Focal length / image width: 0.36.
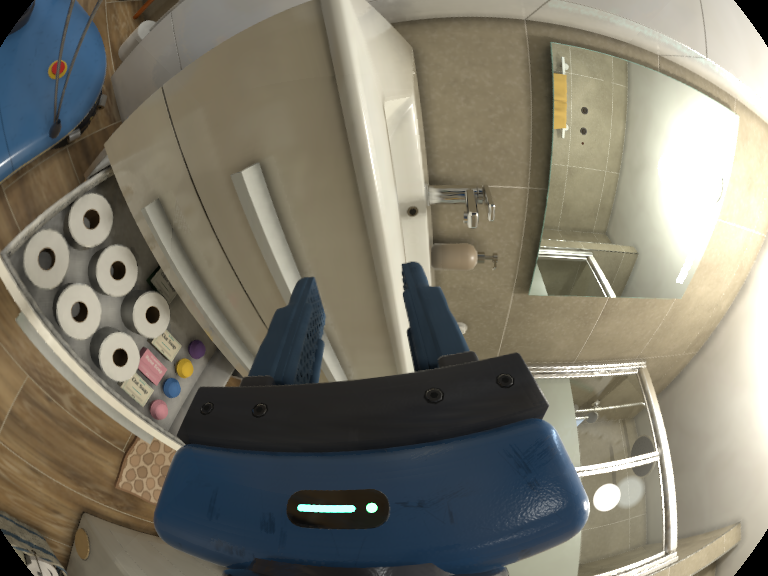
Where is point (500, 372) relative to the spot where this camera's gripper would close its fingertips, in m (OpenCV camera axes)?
(0.041, 0.019, -0.092)

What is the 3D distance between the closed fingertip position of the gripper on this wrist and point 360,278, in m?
0.16

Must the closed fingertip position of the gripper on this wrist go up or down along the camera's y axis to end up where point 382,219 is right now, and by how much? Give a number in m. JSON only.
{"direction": "up", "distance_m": 0.065}

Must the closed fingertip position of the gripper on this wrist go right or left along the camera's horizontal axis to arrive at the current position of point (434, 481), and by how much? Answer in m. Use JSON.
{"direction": "right", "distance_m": 0.022}

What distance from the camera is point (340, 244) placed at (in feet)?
0.95

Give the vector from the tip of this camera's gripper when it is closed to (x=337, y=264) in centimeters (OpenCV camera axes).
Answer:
(-4.1, -2.9, 15.6)

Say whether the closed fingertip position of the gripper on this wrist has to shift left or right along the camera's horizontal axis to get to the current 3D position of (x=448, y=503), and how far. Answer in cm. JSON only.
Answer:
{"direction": "right", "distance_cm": 2.4}

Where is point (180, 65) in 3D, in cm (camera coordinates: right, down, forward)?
(-47.0, -51.3, 35.1)

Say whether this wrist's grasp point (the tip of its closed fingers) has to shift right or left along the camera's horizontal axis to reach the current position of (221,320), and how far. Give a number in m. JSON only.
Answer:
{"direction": "left", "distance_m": 0.290}

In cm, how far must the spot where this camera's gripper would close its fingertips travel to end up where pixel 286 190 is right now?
17.0

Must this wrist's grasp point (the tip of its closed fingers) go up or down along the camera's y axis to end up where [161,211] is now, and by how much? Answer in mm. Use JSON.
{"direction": "up", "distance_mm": 117}

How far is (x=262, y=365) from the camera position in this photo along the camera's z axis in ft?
0.29

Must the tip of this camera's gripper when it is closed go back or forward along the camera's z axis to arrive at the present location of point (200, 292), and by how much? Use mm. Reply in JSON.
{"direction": "forward", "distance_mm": 243}

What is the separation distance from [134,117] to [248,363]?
502 millimetres

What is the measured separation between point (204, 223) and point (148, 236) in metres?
0.19

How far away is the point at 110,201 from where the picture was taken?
0.39 m

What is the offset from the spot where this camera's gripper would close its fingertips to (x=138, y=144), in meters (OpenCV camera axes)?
(-0.337, -0.206, 0.084)

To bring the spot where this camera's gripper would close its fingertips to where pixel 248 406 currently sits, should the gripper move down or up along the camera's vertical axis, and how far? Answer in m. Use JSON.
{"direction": "down", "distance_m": 0.029}

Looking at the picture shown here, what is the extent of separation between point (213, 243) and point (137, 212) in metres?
0.20

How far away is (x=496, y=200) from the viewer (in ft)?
2.08
